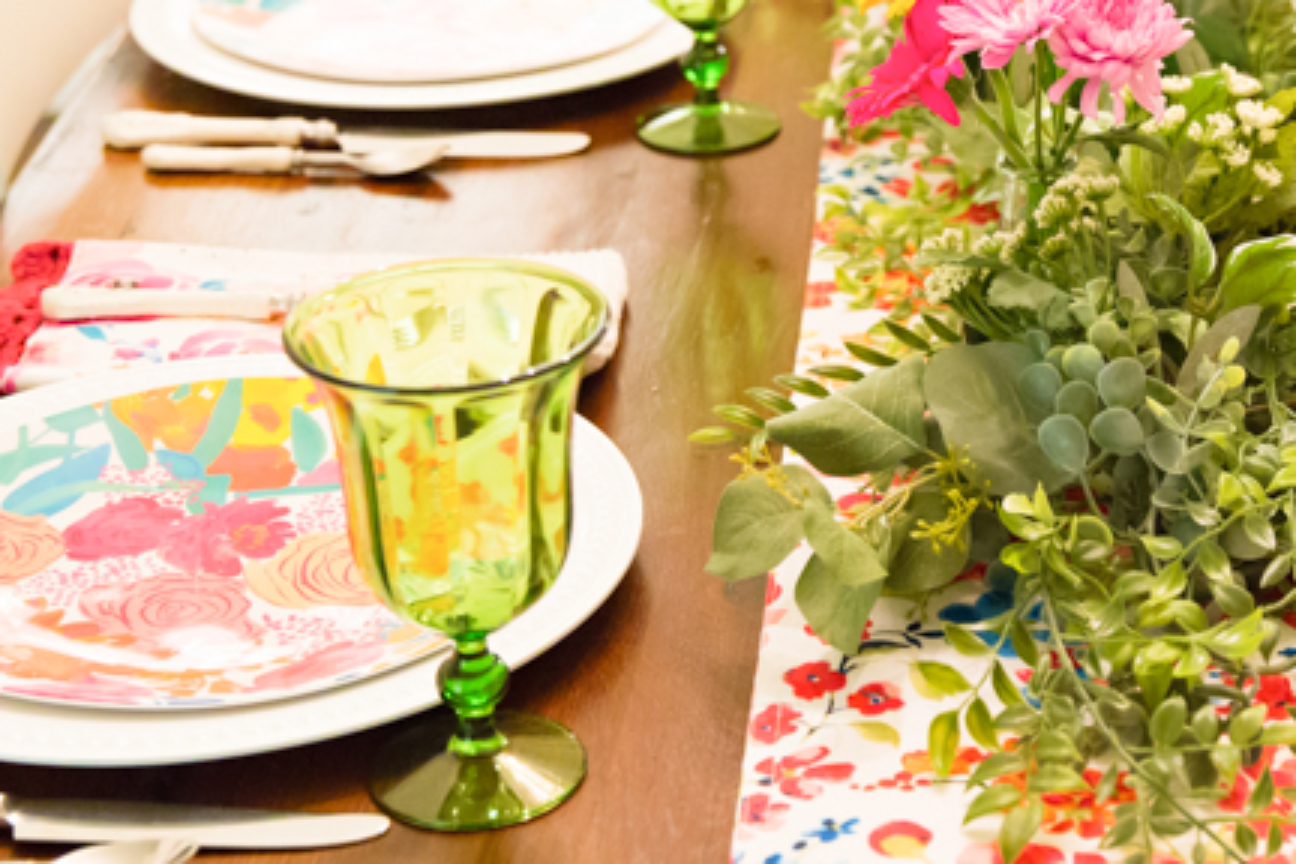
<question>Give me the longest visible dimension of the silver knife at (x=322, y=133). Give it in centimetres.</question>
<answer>About 20.1 cm, I think.</answer>
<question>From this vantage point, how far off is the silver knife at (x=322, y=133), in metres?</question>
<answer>It's about 1.626 m away.</answer>
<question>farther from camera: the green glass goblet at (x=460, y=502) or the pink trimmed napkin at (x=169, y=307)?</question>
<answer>The pink trimmed napkin is further.</answer>
